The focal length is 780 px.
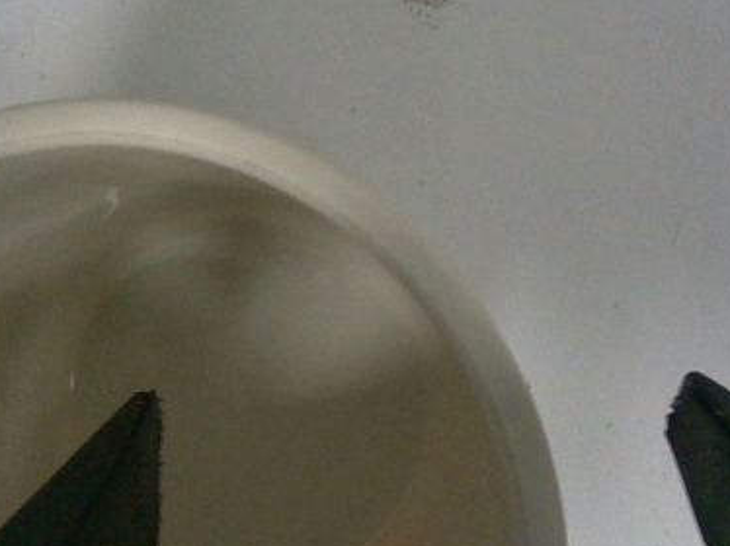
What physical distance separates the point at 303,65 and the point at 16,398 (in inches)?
3.45

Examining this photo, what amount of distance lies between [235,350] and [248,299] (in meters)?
0.011

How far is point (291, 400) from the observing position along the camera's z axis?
0.162 meters

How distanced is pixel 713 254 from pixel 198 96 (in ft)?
0.364

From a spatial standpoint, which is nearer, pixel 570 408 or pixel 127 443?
pixel 127 443

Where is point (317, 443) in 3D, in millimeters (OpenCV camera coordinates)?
(-10, 35, 162)

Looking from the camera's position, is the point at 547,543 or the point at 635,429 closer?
the point at 547,543

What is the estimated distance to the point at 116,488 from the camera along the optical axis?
0.275 ft

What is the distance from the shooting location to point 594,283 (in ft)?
0.529

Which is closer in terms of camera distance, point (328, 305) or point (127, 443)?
point (127, 443)

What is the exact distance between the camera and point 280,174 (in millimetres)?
84

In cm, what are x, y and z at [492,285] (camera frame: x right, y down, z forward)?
(2.6, 0.2, 16.2)

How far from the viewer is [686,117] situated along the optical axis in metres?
0.160

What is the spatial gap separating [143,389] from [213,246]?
0.109 feet

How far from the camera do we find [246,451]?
0.162m

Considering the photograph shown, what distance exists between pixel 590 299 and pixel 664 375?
21 millimetres

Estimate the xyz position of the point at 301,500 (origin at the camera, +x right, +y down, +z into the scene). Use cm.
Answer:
(-1.3, 4.7, 16.2)

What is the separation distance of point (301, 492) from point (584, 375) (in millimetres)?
62

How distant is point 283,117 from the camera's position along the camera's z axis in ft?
0.531

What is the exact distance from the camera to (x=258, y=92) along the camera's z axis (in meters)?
0.162

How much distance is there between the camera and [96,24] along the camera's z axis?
0.162 metres
